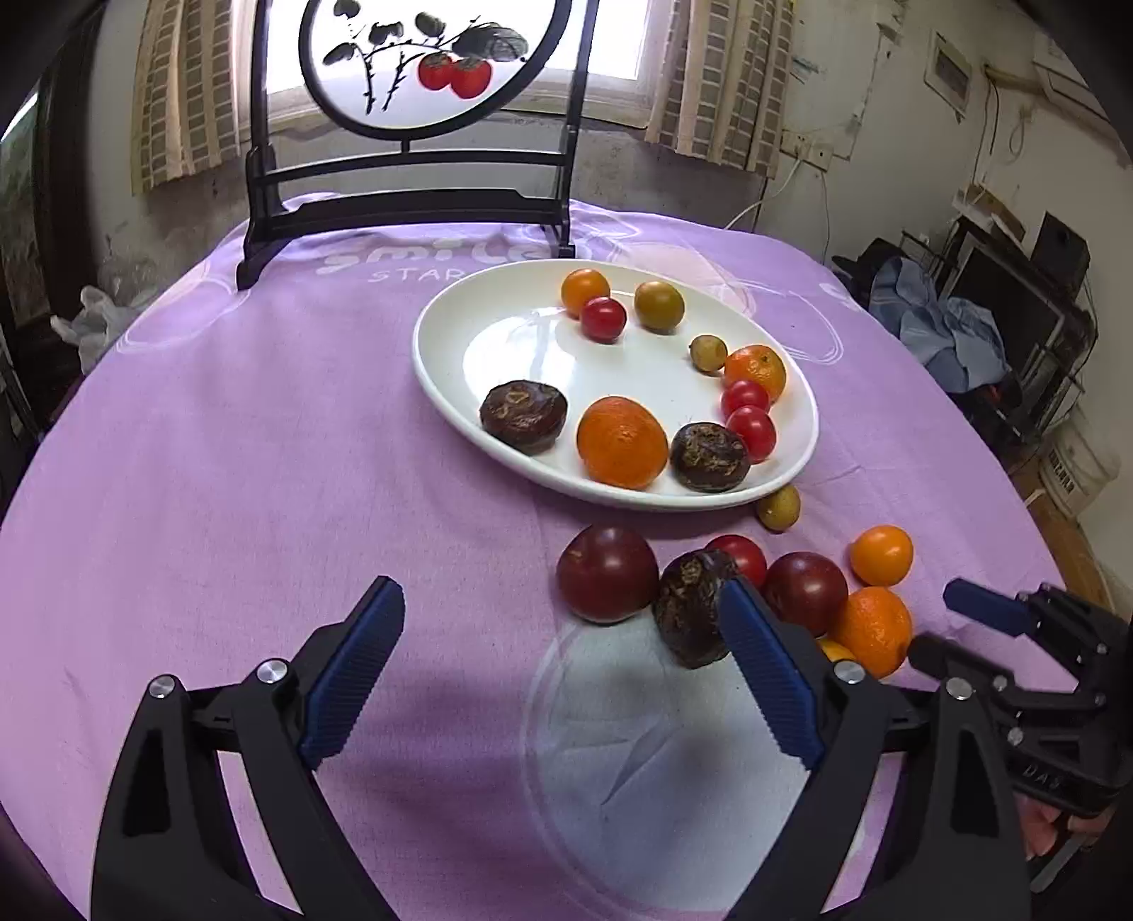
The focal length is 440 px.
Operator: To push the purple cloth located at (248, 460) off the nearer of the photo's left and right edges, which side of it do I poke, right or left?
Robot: Right.
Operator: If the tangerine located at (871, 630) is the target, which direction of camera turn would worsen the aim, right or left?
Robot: Left.
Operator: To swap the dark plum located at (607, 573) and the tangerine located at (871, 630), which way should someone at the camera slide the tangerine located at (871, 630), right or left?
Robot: Left.
